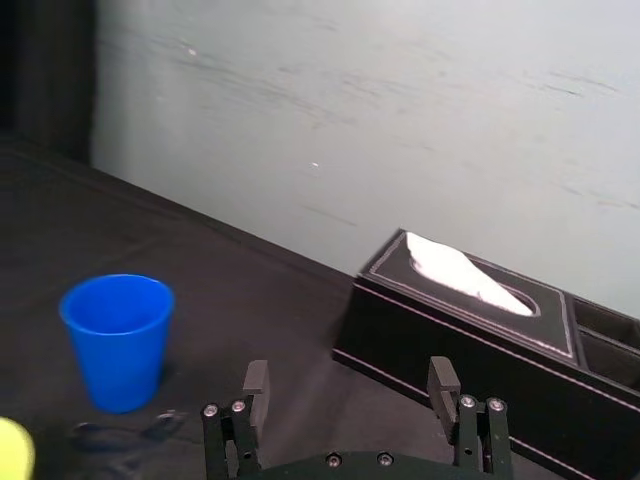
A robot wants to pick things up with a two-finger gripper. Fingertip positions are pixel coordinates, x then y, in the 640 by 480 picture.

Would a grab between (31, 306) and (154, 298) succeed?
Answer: No

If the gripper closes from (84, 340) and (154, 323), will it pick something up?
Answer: No

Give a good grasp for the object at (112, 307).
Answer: [[46, 343], [186, 326]]

